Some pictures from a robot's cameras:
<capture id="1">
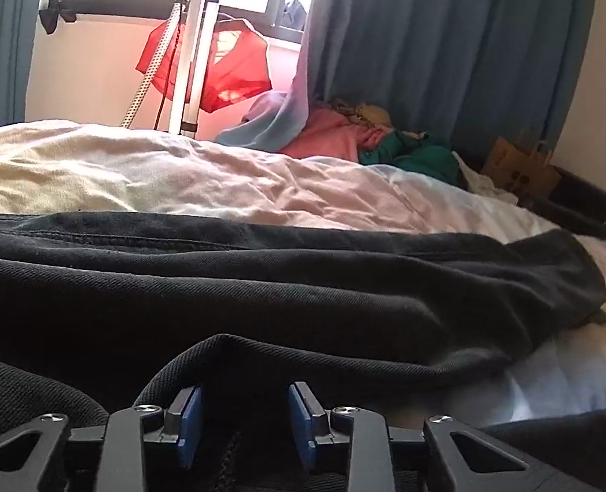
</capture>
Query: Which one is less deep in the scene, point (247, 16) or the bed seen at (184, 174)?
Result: The bed seen at (184, 174)
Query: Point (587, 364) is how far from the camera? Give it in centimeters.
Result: 35.6 cm
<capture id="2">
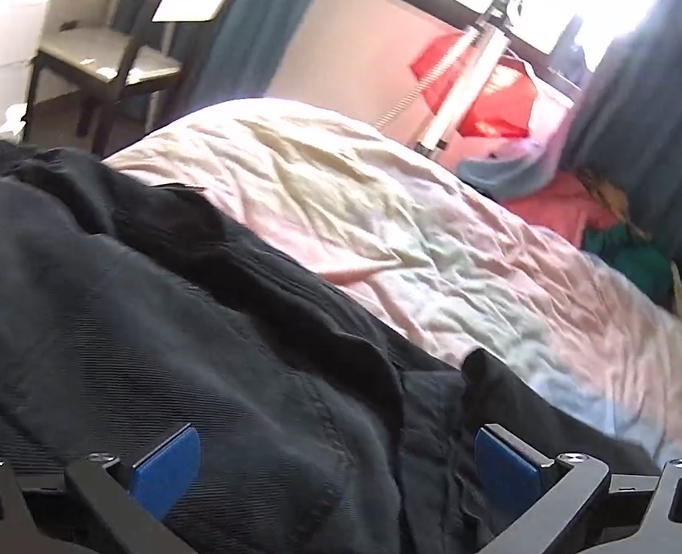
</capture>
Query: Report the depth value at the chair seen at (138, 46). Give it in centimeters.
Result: 116.9 cm
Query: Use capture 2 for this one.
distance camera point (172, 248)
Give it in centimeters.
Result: 33.8 cm
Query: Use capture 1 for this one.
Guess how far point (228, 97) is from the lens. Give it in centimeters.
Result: 127.9 cm
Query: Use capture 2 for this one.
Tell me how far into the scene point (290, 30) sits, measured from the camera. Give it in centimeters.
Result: 170.6 cm
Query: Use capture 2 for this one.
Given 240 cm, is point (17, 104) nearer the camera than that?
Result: Yes
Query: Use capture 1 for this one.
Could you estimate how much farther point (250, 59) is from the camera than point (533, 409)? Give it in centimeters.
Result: 96.8 cm
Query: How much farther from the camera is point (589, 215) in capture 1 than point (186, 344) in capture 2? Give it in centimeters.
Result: 132.2 cm
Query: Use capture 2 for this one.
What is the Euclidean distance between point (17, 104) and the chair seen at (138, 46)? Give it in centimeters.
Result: 35.4 cm
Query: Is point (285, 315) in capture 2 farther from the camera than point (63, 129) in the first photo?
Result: No
